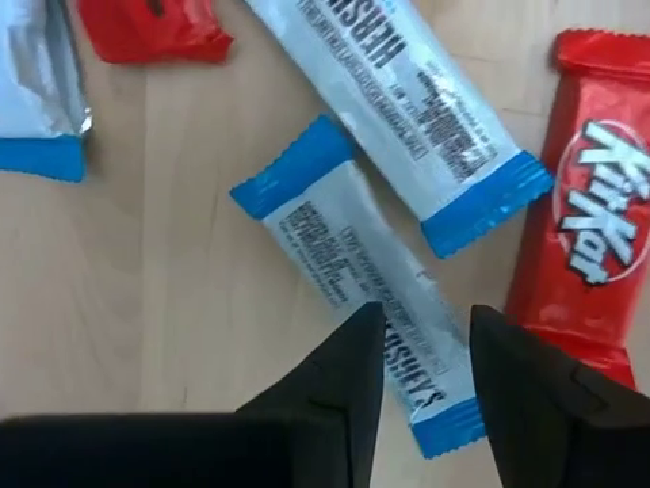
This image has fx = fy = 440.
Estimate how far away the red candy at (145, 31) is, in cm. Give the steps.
True size: about 3.3 cm
Edge pixels: (87, 31), (224, 31)
Size in the image = 224 - 87 = 137 px
Distance from the camera = focal length * true size / size in the image = 440 * 3.3 / 137 = 10.6 cm
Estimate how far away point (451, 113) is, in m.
0.102
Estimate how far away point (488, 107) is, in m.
0.102
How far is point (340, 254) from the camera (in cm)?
11.2
